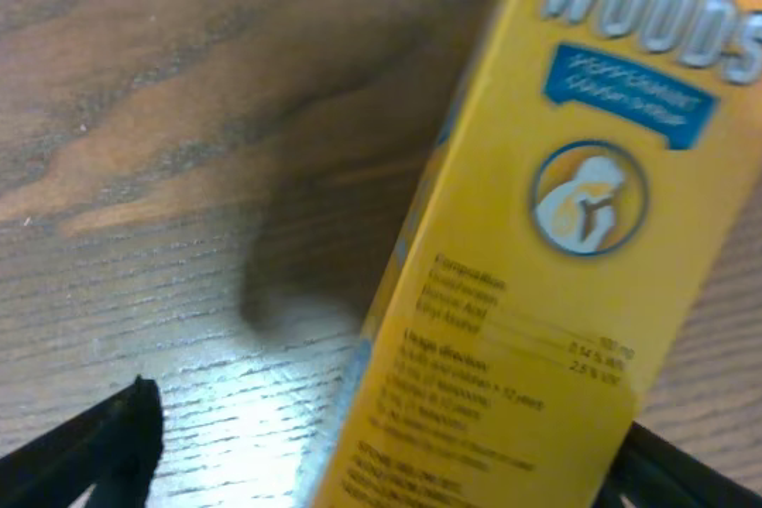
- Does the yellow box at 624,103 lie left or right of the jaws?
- Right
